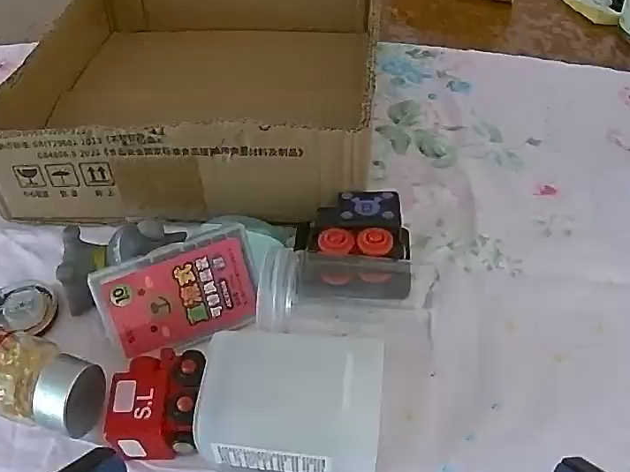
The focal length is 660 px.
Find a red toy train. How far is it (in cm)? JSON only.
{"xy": [152, 401], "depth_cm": 30.5}
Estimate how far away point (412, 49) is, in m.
0.555
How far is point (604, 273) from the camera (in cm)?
39.6
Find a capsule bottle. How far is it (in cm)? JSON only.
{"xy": [18, 373], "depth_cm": 29.7}
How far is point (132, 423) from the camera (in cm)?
29.8
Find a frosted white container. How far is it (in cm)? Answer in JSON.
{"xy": [296, 401], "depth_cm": 29.8}
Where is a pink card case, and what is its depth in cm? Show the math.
Position in the image: (178, 296)
Edges: (104, 324), (252, 266)
Apparent size = √((252 - 104)² + (324 - 266)²) = 159 px
True size ≈ 8.6 cm
Depth = focal length · true size / apparent size = 660 · 8.6 / 159 = 35.7 cm
